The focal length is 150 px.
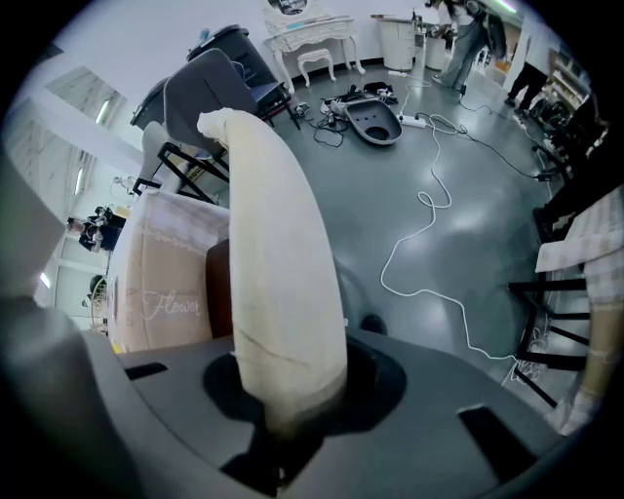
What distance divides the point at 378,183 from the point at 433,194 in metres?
0.313

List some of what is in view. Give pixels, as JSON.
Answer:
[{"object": "cream backrest", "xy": [278, 252]}]

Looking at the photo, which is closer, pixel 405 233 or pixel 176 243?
pixel 176 243

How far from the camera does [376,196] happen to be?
2.374 feet

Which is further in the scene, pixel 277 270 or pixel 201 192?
pixel 201 192

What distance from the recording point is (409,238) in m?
0.630

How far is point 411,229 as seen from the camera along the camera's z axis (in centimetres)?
63.3

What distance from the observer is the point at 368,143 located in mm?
812

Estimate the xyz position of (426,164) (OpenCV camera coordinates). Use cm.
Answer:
(71.2, -53.5, 66.9)

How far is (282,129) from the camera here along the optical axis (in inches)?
43.38

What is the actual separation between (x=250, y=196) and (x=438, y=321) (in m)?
0.836

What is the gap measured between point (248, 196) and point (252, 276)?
4.2cm

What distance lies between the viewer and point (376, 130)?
0.808 m

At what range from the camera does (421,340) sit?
0.514 meters

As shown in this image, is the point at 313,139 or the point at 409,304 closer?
the point at 409,304

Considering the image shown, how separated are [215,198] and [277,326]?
143.2 cm

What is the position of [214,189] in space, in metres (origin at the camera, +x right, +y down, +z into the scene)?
(-0.871, -0.584, 1.166)

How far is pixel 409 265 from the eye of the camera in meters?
0.605
